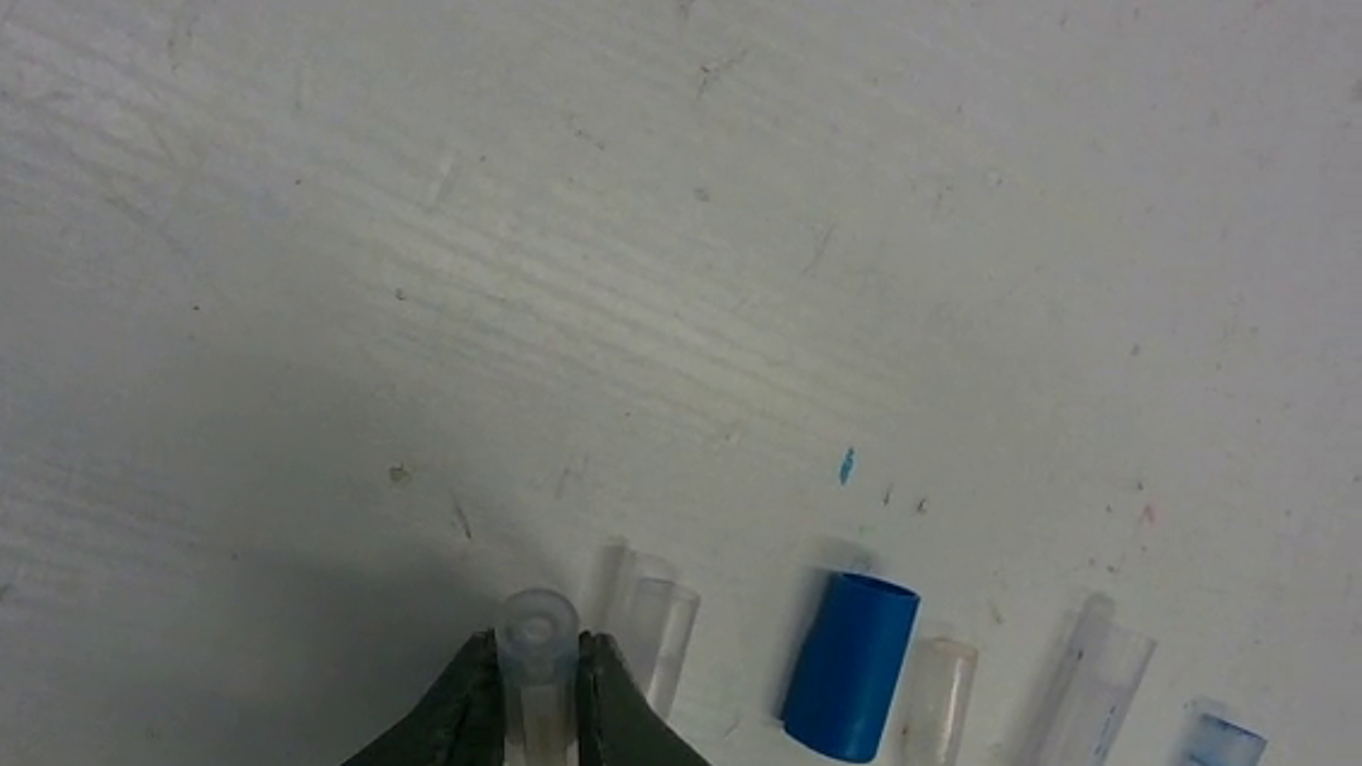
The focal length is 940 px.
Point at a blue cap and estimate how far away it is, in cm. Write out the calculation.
Position in the image: (846, 671)
Edges: (824, 753), (873, 579)
Size in the image = sqrt((873 - 824)^2 + (753 - 579)^2) = 181 px
Actual size: about 3.1 cm
Distance from the camera = focal length * actual size / size in the image = 940 * 3.1 / 181 = 16.1 cm
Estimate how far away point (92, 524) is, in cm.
12.9
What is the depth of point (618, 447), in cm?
15.1
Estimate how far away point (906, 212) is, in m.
0.159
